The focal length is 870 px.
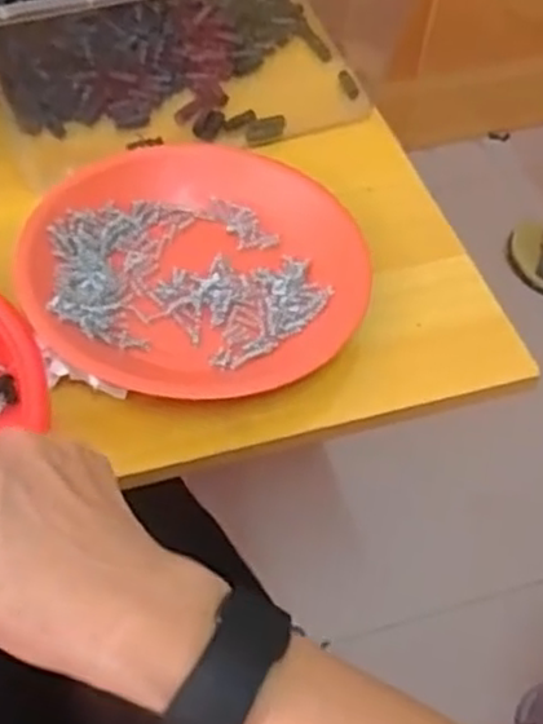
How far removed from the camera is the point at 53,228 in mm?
502

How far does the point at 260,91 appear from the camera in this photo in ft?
2.053

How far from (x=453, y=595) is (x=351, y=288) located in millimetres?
634

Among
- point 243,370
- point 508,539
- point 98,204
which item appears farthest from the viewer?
point 508,539

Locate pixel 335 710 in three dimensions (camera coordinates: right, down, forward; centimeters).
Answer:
(2.0, 11.2, 28.4)

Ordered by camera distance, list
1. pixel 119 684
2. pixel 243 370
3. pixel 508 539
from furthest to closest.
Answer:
1. pixel 508 539
2. pixel 243 370
3. pixel 119 684

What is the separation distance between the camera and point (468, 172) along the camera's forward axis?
1.407 m

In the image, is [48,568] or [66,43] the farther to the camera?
[66,43]

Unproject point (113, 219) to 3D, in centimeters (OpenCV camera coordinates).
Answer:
(-9.7, -8.8, 52.7)

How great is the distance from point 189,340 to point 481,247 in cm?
90.7

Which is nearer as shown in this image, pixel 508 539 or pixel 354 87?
pixel 354 87

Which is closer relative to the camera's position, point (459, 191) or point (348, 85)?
point (348, 85)

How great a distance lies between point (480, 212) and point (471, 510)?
53.6 centimetres

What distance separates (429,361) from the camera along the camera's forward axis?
48.8 cm

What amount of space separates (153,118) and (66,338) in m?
0.217

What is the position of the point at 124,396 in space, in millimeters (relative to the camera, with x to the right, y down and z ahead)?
(-78, 18, 461)

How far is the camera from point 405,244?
1.768ft

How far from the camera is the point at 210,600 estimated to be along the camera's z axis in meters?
0.301

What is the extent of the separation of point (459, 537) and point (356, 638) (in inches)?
6.57

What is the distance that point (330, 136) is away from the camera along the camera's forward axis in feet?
1.975

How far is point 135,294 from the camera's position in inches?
19.58

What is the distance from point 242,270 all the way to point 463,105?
0.956 m

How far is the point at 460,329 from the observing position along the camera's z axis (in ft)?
1.649
